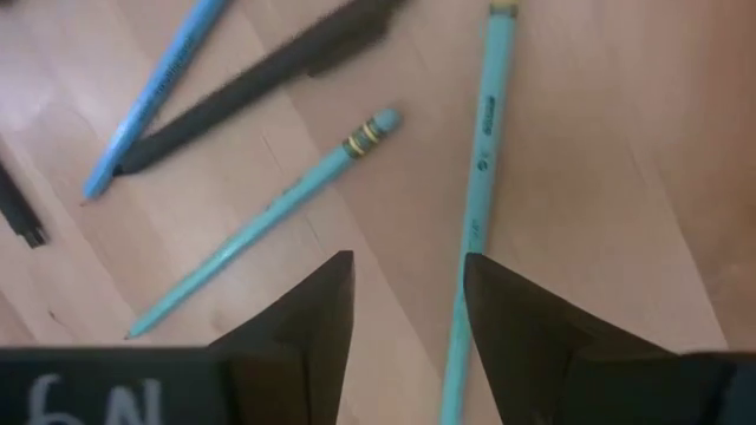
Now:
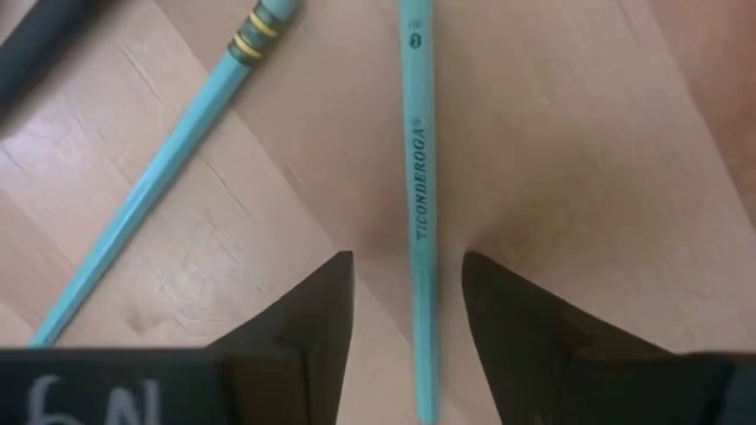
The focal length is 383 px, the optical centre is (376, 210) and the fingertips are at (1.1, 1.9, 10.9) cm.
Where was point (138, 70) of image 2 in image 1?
[268, 144]
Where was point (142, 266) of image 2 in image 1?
[235, 282]
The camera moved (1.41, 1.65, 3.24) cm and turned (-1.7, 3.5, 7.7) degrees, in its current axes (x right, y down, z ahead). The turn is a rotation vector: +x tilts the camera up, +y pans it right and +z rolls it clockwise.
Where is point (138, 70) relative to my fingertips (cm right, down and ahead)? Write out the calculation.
In image 1: (268, 144)
Lens distortion: small
With the camera's turn undone = (268, 144) rotated by (1.7, -3.5, -7.7) degrees = (233, 148)
Parallax in x = 233 - 138 = 95 px
Pixels from centre = 233 - 376 = -143 px
Depth = (focal length * move right - pixels from centre * move ahead) / parallax = (383 * 1.41 - (-143) * 3.24) / 95 = (540.03 - (-463.32)) / 95 = 1003.35 / 95 = 10.6 cm
Right of the camera = (x - centre x) * depth / focal length = (138 - 376) * 10.6 / 383 = -6.6 cm
Down from the camera = (y - centre y) * depth / focal length = (70 - 210) * 10.6 / 383 = -3.9 cm
Offset = (right, down, depth) - fingertips = (-6.6, -3.9, 10.6) - (1.1, 1.9, 10.9) = (-7.7, -5.8, -0.3) cm
Is that point where the fingertips would close? no
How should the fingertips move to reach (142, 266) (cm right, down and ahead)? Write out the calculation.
In image 1: (235, 282)
Lens distortion: small
With the camera's turn undone = (235, 282) rotated by (1.7, -3.5, -7.7) degrees = (219, 292)
Parallax in x = 219 - 142 = 77 px
Pixels from centre = 219 - 376 = -157 px
Depth = (focal length * move right - pixels from centre * move ahead) / parallax = (383 * 1.41 - (-157) * 3.24) / 77 = (540.03 - (-508.68)) / 77 = 1048.71 / 77 = 13.6 cm
Right of the camera = (x - centre x) * depth / focal length = (142 - 376) * 13.6 / 383 = -8.3 cm
Down from the camera = (y - centre y) * depth / focal length = (266 - 210) * 13.6 / 383 = 2.0 cm
Offset = (right, down, depth) - fingertips = (-8.3, 2.0, 13.6) - (1.1, 1.9, 10.9) = (-9.4, 0.1, 2.7) cm
Is that point where the fingertips would close? no
